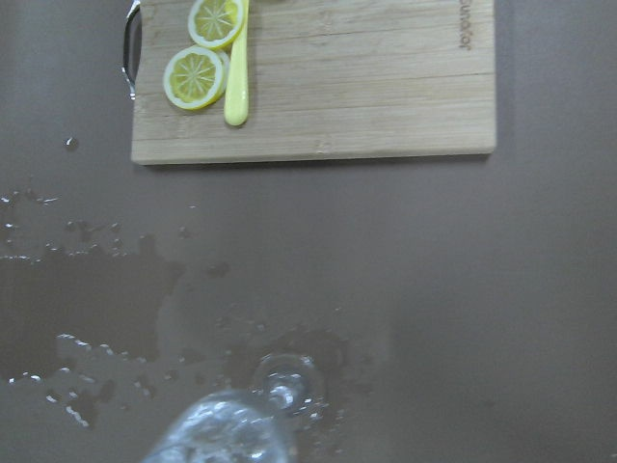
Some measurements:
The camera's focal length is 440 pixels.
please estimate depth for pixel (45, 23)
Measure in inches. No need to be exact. about 19 inches
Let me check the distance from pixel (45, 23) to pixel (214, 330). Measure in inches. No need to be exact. about 15 inches
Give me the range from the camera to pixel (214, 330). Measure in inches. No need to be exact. about 16 inches
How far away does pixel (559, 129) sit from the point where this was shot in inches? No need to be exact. about 15 inches
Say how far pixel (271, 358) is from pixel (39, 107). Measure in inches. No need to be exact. about 14 inches
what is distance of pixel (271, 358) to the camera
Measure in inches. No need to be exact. about 16 inches
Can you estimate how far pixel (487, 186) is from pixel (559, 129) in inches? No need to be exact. about 3 inches
